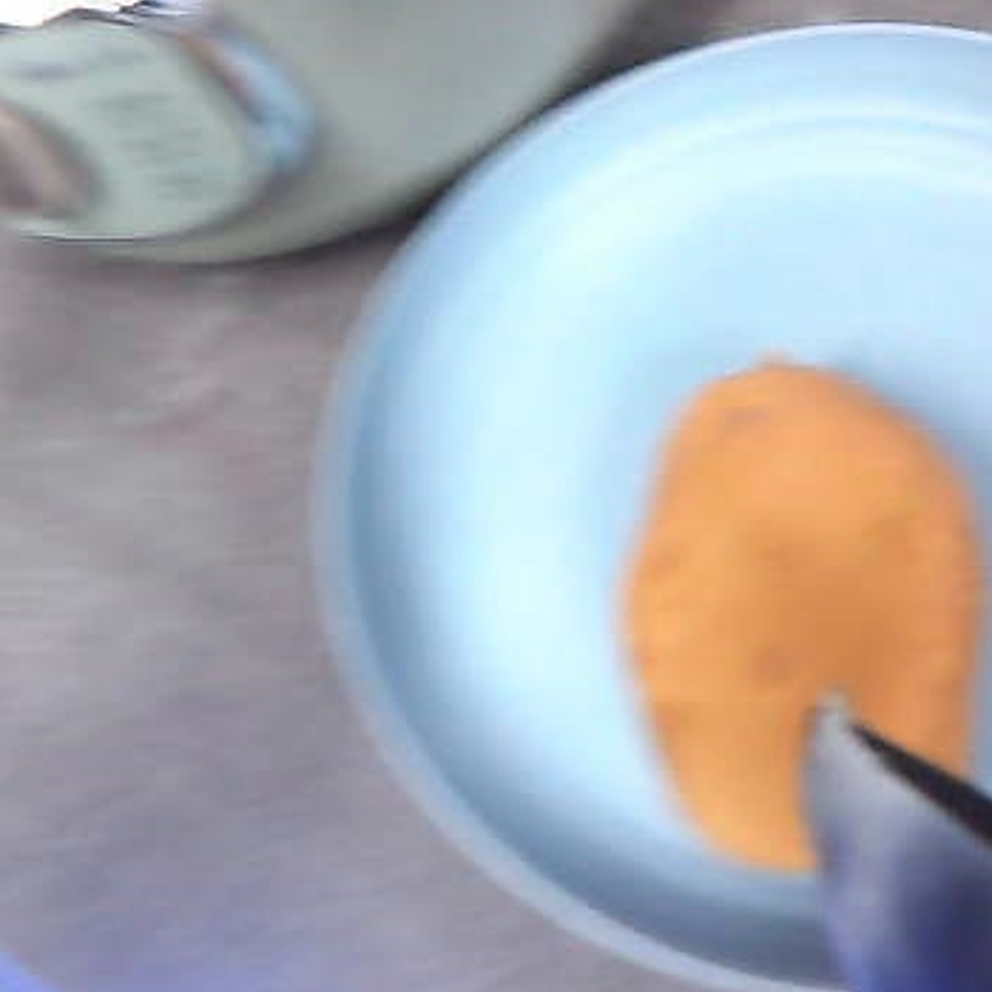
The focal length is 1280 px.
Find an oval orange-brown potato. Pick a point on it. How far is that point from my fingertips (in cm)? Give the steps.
Where the fingertips would meet: at (382, 740), depth ≈ 13.4 cm
Oval orange-brown potato: at (805, 567), depth ≈ 21.4 cm
Ahead = object depth − fingertip depth = 21.4 − 13.4 = 8.0 cm
Right of the fingertips ≈ 7.0 cm
Down from the fingertips ≈ -1.4 cm
Straight-line distance = √(ahead² + right² + down²) = √(8.0² + 7.0² + (-1.4)²) = 10.7 cm
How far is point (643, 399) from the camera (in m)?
0.291
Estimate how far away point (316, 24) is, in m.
0.250
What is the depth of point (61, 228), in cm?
29.3
